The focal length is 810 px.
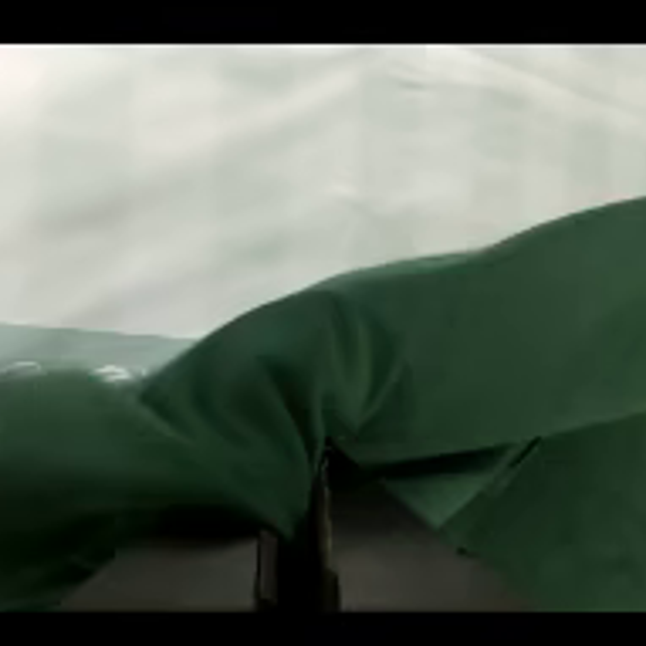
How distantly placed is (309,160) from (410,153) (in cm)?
6.4

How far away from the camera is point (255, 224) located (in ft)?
1.232

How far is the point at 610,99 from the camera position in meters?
0.518

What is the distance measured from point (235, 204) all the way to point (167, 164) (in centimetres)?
3.6

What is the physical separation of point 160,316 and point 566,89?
297 millimetres

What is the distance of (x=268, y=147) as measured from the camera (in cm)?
38.1

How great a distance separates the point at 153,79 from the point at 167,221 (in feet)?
0.203

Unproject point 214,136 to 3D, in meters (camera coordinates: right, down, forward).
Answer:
(-0.049, -0.084, 0.366)

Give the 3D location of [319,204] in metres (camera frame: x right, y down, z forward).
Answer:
(-0.002, -0.057, 0.395)

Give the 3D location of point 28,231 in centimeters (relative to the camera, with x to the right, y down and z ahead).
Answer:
(-11.6, -3.6, 31.9)

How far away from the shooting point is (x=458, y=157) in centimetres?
44.6

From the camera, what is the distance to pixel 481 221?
454 millimetres

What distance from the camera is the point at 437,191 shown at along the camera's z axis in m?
0.437

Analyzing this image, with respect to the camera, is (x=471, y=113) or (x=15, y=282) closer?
(x=15, y=282)

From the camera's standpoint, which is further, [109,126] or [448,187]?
[448,187]

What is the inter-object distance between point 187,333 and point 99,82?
0.365 feet

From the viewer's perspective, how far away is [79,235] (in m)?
0.330

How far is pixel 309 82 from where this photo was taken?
1.298ft

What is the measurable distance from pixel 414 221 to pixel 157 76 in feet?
0.495

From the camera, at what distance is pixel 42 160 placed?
1.063 ft

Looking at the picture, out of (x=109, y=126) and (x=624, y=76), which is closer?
(x=109, y=126)
